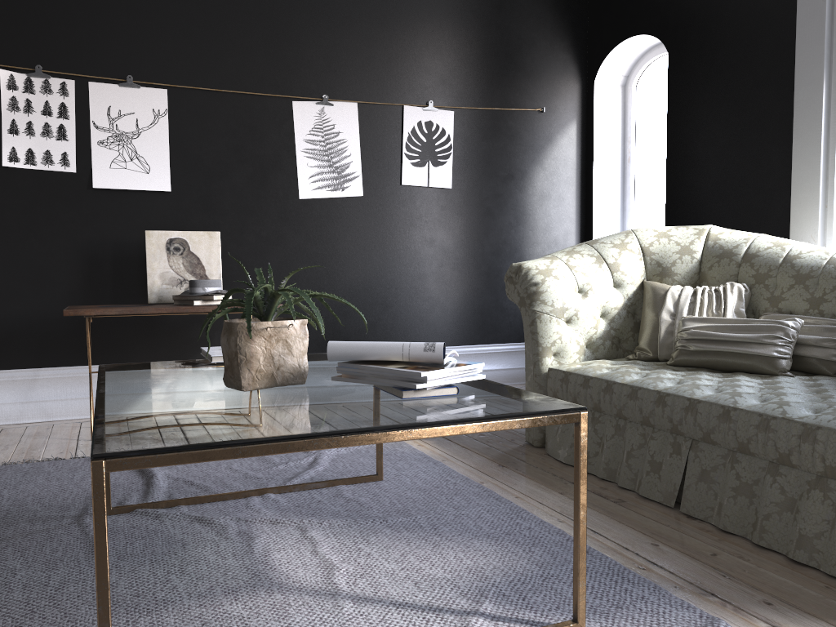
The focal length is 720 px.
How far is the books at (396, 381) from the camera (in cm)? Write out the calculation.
Endpoints: (337, 375), (484, 374)
Actual size ≈ 41.1 cm
Size in pixels = √((484 − 337)² + (375 − 374)²) = 147 px
Depth = focal length × actual size ÷ size in pixels = 720 × 41.1 ÷ 147 = 201.3 cm
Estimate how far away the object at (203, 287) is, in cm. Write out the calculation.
Endpoints: (181, 293), (225, 291)
Actual size ≈ 25.8 cm
Size in pixels = √((225 − 181)² + (293 − 291)²) = 44 px
Depth = focal length × actual size ÷ size in pixels = 720 × 25.8 ÷ 44 = 422.2 cm
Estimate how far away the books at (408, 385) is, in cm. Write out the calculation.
Endpoints: (332, 379), (484, 378)
Actual size ≈ 42.1 cm
Size in pixels = √((484 − 332)² + (379 − 378)²) = 152 px
Depth = focal length × actual size ÷ size in pixels = 720 × 42.1 ÷ 152 = 199.4 cm
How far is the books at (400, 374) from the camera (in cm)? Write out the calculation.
Endpoints: (337, 372), (482, 369)
Actual size ≈ 39.9 cm
Size in pixels = √((482 − 337)² + (372 − 369)²) = 145 px
Depth = focal length × actual size ÷ size in pixels = 720 × 39.9 ÷ 145 = 198.1 cm
